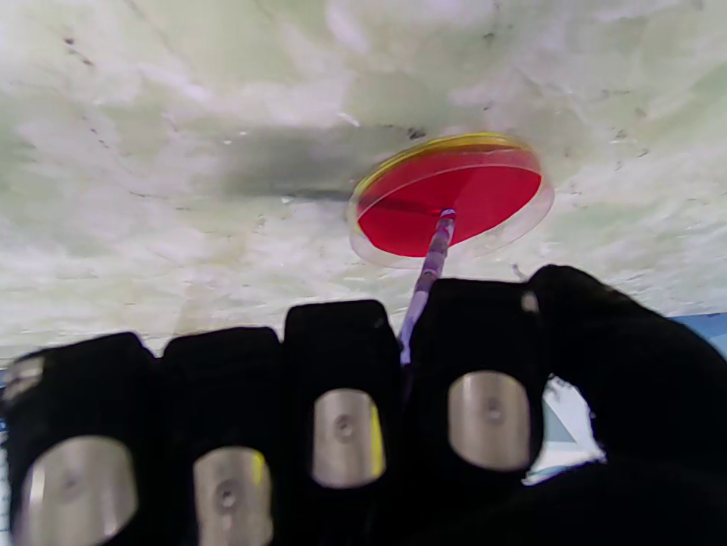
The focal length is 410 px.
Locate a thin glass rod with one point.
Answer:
[428,262]

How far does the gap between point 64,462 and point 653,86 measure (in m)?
0.184

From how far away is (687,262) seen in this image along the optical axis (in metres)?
0.329

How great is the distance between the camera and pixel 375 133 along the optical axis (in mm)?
141

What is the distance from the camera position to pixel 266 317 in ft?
1.011

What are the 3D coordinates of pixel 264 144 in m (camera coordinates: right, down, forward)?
(-0.034, -0.043, 0.138)

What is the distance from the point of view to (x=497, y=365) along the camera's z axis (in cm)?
6.1

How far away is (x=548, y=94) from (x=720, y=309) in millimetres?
552

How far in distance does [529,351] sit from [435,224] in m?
0.131

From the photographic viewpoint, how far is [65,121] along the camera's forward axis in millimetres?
115

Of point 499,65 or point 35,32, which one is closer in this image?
point 35,32

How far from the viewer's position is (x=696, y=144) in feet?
0.584

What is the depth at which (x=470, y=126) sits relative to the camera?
0.146 metres

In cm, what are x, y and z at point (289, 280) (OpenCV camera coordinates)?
(-4.5, 0.5, 24.9)

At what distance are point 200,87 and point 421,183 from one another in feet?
0.270

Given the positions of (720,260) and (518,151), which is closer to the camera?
(518,151)

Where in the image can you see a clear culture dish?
[455, 198]

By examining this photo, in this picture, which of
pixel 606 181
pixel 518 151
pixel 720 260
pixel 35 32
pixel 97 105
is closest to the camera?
pixel 35 32

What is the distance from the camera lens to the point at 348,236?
20.8 centimetres
